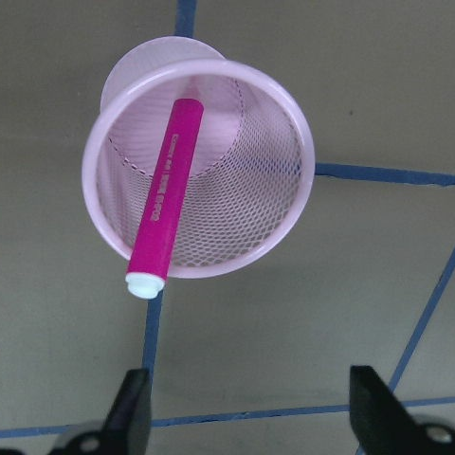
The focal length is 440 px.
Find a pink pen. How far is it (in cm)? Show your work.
Location: (152, 253)
Edge pixels: (149, 193), (182, 202)
Apparent span = sqrt((182 - 149)^2 + (202 - 193)^2) = 34 px
Physical span: about 1.4 cm
Depth = focal length * physical span / apparent span = 440 * 1.4 / 34 = 18.1 cm
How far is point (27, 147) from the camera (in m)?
0.245
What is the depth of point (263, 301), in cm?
33.9
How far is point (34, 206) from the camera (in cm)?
26.3
